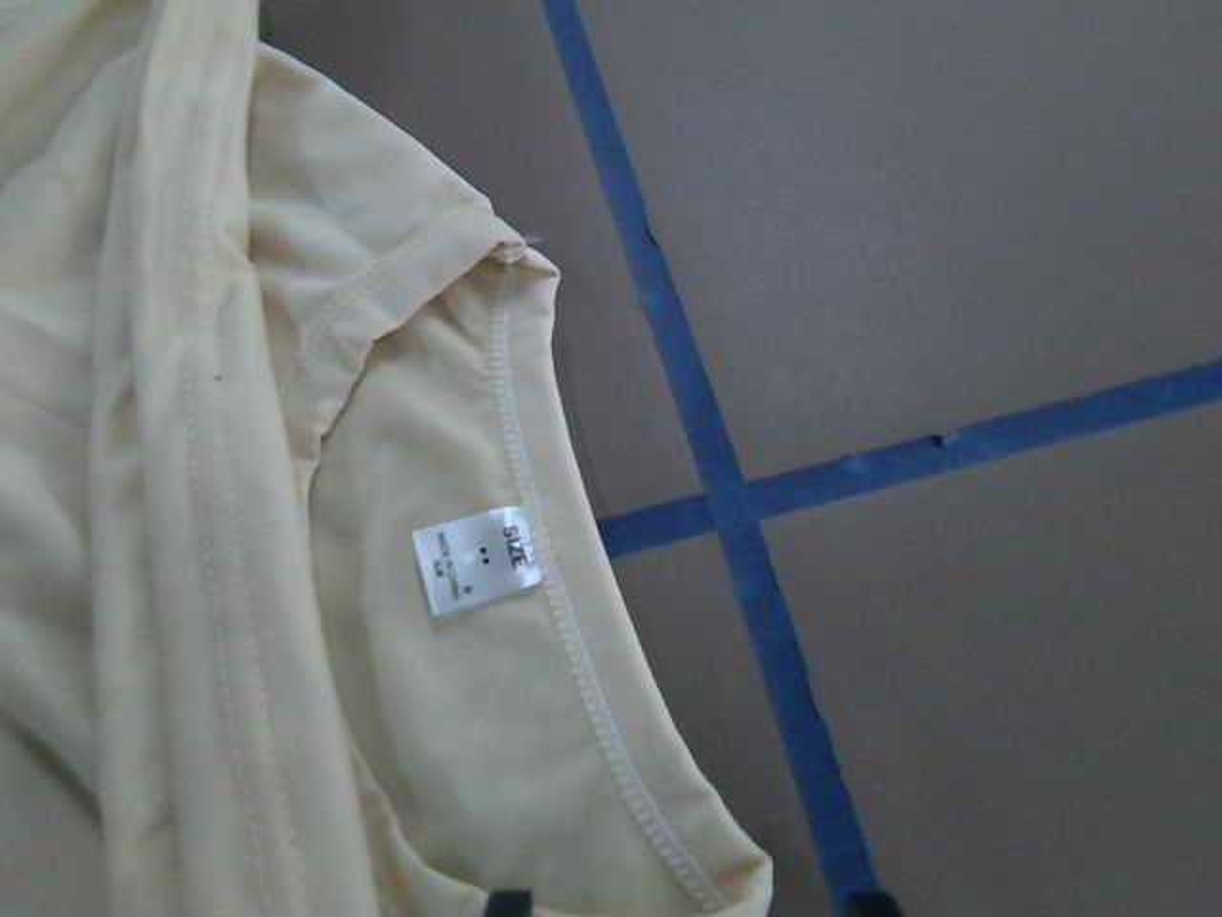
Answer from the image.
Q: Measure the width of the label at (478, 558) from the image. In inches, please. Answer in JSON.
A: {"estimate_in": 1.0}
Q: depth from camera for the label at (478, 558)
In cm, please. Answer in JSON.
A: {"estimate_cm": 20.0}
